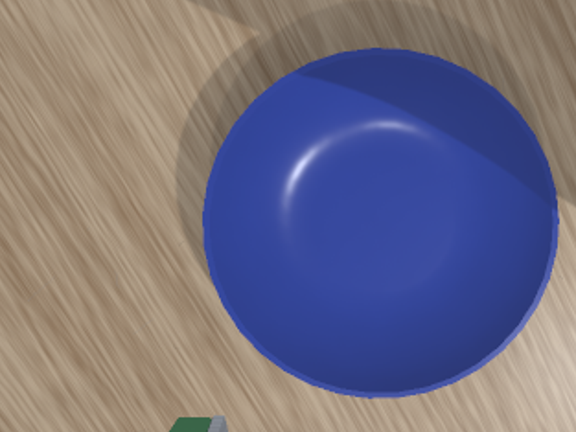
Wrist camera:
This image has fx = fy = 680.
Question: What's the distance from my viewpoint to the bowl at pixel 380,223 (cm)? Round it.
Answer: 34 centimeters

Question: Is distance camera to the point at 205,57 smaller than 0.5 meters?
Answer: Yes

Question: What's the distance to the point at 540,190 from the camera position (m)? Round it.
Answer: 0.30 meters

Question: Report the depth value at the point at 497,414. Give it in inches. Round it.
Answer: 14 inches

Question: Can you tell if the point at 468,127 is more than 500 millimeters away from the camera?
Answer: No

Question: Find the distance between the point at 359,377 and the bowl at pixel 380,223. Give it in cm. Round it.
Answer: 8 centimeters

